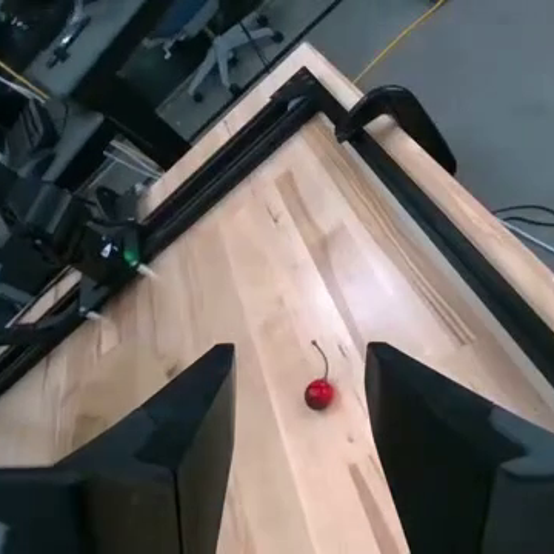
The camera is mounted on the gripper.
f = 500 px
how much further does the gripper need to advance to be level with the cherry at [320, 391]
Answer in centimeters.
23.5 centimeters
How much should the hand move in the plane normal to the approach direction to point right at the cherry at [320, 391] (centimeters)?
3.6 centimeters to the right, 16.2 centimeters down
